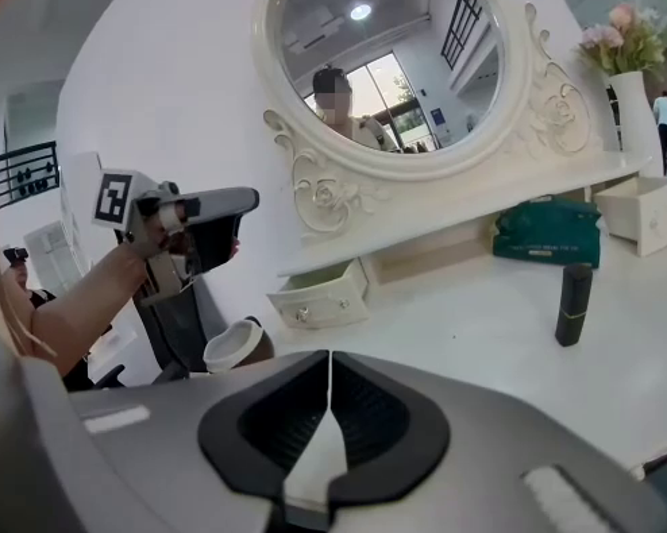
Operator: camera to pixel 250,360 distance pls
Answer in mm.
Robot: 242 millimetres from the camera.
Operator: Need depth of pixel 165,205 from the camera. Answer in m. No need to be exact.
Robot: About 0.17 metres.
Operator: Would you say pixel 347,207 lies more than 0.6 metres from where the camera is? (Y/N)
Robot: N.
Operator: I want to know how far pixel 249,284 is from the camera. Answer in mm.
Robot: I'd estimate 684 millimetres.
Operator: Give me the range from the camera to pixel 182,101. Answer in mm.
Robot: The depth is 444 millimetres.
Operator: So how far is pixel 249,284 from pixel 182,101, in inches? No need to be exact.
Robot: Close to 26 inches.
